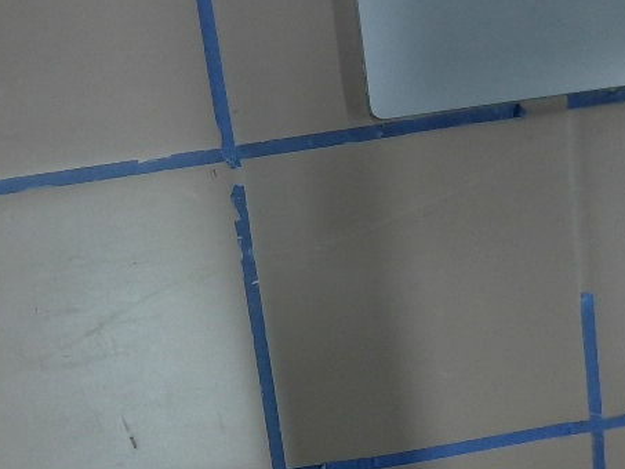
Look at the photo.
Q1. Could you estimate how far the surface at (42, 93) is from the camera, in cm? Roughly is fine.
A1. 42 centimeters

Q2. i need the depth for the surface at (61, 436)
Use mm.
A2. 444 millimeters

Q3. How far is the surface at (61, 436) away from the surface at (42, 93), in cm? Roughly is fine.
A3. 24 centimeters

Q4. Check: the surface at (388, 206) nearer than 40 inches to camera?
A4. Yes

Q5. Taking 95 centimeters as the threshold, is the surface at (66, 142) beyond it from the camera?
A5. No

